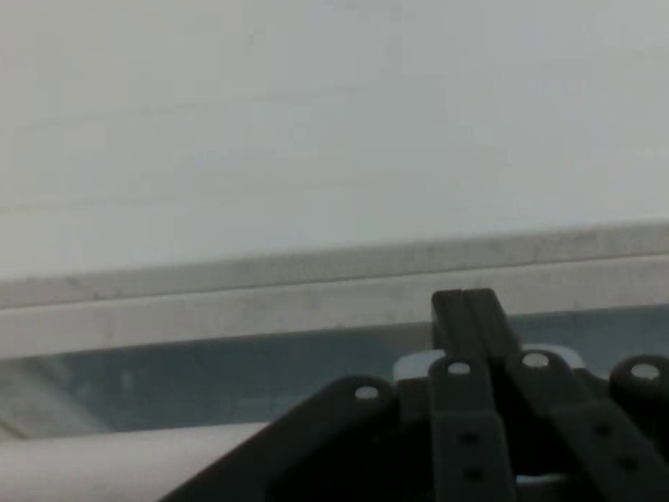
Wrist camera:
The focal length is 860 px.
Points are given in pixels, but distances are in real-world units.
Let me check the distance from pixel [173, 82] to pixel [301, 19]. 0.043 m
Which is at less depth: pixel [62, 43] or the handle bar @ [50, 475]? the handle bar @ [50, 475]
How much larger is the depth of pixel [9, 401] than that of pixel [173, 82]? 0.062 m
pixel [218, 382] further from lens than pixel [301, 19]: yes
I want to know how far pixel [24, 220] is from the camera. 0.240 m
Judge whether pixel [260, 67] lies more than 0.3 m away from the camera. no
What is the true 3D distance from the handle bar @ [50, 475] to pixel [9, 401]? 0.104 m
